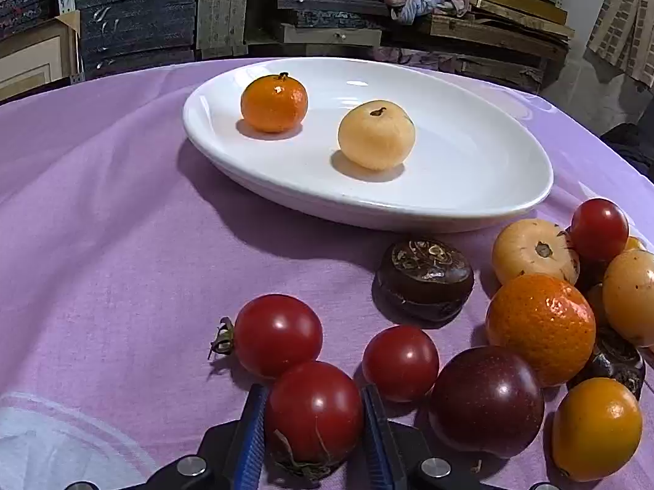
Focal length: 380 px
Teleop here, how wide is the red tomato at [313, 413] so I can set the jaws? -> Roughly 0.028 m.
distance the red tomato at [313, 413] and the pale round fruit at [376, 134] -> It's about 0.162 m.
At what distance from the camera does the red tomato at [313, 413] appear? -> The camera is 0.100 m from the red tomato at [313, 413].
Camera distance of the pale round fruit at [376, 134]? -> That's 0.198 m.
